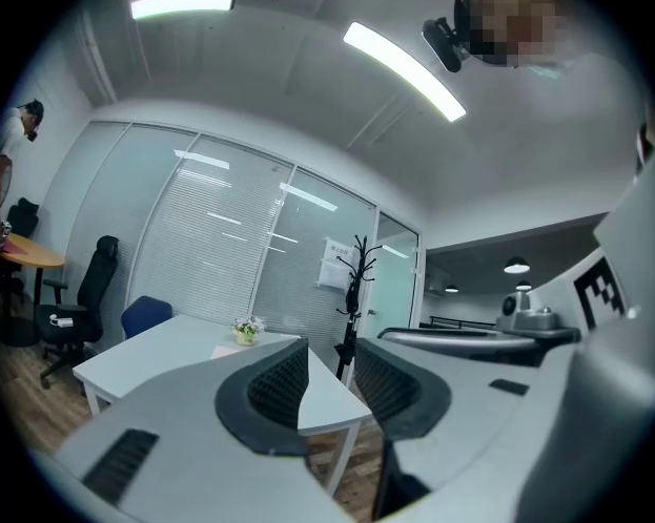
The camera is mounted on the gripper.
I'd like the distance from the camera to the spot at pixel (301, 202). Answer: 1.46 metres
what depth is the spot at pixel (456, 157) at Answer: 1.78 metres
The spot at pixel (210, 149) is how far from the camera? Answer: 1.13 metres
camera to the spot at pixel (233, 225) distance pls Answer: 1.20 metres
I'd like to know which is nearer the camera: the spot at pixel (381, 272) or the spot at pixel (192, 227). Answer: the spot at pixel (192, 227)
